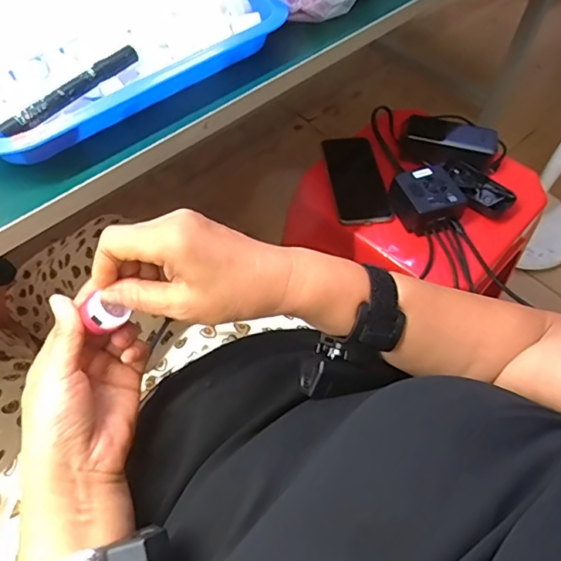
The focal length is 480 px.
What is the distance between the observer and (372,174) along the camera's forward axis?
0.69m

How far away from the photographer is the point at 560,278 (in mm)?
1159

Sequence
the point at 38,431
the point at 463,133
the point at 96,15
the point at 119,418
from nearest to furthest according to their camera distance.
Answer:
the point at 38,431
the point at 119,418
the point at 96,15
the point at 463,133

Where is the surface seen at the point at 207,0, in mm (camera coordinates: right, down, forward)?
(-66, -255, 434)

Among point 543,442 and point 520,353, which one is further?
point 520,353

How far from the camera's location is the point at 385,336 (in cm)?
33.4

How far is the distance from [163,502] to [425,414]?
0.609ft

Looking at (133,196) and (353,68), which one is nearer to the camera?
(133,196)

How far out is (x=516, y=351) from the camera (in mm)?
342

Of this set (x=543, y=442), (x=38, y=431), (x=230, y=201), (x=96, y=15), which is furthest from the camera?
(x=230, y=201)

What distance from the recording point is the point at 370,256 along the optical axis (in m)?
0.64

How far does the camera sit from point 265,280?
30.7cm

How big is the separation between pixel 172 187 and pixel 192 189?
2.14 inches

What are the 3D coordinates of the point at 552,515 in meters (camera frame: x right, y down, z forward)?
(0.108, 0.094, 0.196)

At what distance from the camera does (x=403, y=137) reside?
2.261 feet

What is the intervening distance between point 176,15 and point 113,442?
0.36 m

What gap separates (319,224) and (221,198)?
710 millimetres

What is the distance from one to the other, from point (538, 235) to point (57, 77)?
3.665 ft

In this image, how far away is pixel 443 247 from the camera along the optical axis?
2.070 ft

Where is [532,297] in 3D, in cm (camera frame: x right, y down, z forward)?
(59.6, 4.0, 114.4)

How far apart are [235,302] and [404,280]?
0.423 ft

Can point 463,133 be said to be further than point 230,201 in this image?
No

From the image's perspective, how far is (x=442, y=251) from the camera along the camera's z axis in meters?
0.63
